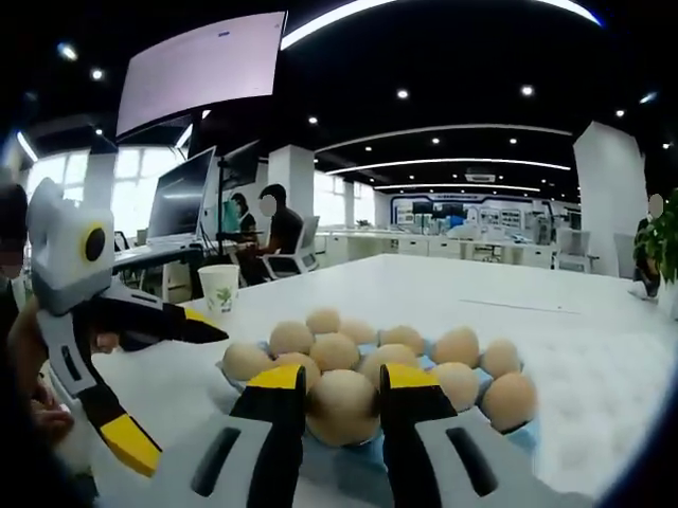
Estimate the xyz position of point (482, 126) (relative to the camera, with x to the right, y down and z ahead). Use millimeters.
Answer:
(2430, -2367, 2788)

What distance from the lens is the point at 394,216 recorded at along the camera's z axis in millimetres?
5772

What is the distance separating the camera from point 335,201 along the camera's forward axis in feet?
18.263

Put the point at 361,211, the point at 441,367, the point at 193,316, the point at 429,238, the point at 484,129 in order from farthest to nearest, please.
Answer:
1. the point at 361,211
2. the point at 484,129
3. the point at 429,238
4. the point at 193,316
5. the point at 441,367

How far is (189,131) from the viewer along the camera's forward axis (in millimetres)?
2647

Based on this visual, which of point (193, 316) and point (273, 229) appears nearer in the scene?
point (193, 316)

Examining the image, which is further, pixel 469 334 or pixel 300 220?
pixel 300 220

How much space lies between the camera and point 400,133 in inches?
143.91

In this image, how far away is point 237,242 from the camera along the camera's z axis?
2030 millimetres

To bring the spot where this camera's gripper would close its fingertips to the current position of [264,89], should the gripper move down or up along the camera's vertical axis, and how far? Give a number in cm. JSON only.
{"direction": "up", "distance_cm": 52.2}

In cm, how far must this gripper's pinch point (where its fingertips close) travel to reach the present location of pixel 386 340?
6.3

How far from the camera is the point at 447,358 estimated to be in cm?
15.4

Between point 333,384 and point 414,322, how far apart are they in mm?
265

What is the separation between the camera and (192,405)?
13.4cm

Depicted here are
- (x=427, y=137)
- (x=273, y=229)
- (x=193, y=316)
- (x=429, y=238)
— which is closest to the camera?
(x=193, y=316)

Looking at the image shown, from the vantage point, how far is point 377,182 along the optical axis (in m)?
5.652

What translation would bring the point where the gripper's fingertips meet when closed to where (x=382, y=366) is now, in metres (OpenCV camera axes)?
(0.010, -0.001, -0.021)

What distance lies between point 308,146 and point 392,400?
5064 millimetres

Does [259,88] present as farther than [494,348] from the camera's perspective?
Yes

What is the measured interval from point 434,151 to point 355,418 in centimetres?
555.4

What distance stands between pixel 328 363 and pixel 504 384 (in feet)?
0.425

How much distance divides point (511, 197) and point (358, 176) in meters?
4.257

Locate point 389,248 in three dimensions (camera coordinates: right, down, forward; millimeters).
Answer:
(805, -245, 3816)

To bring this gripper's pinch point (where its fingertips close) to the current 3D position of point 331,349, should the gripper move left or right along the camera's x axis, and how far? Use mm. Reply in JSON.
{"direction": "left", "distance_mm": 20}

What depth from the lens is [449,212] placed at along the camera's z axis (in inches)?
200.65

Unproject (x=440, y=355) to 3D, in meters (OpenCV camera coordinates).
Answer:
(0.080, 0.076, 0.160)

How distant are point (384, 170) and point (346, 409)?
597.2cm
